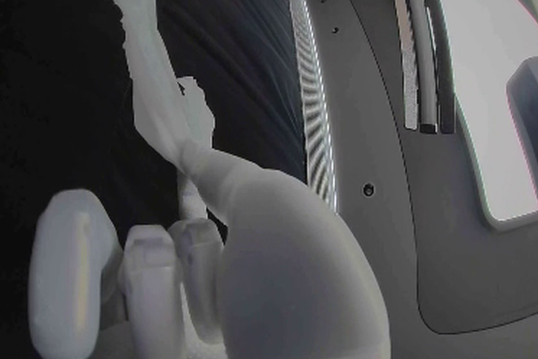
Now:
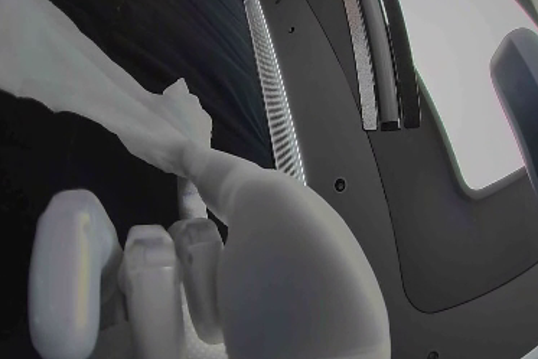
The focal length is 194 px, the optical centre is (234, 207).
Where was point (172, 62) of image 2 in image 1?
[222, 41]
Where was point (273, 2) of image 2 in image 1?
[318, 0]
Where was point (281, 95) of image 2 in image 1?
[319, 93]
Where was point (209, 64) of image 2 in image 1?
[255, 49]
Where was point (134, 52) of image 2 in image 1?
[189, 23]
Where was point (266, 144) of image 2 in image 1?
[300, 139]
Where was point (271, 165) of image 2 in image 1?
[303, 158]
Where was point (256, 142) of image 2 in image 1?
[291, 135]
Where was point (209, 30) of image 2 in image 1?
[256, 18]
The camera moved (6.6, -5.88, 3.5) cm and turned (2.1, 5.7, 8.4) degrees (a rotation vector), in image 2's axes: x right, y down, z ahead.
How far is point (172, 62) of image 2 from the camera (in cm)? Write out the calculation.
Match in image 1: (222, 41)
Lens distortion: too large to triangulate
Depth by eye ≈ 87.7 cm
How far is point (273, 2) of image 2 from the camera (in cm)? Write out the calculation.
Match in image 1: (318, 0)
Lens distortion: too large to triangulate
Depth by eye ≈ 184.9 cm
